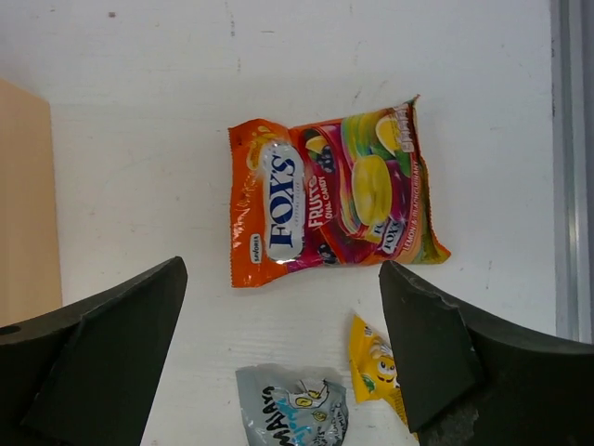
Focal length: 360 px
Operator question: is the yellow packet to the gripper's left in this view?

No.

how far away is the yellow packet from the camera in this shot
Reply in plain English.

The camera is 26.3 cm from the yellow packet.

